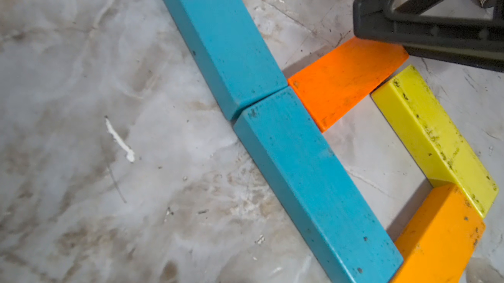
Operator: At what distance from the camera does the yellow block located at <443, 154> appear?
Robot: 14.2 cm
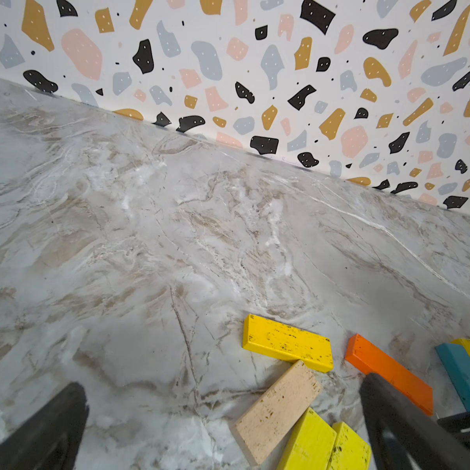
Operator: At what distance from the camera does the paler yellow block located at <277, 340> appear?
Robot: 25.5 cm
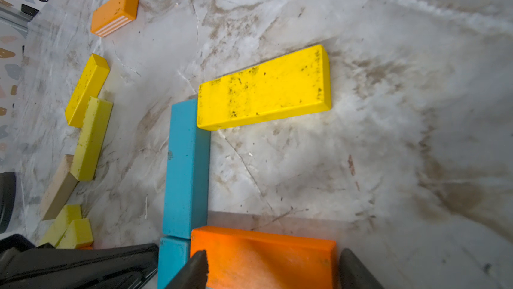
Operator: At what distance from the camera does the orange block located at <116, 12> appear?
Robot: 23.2 cm
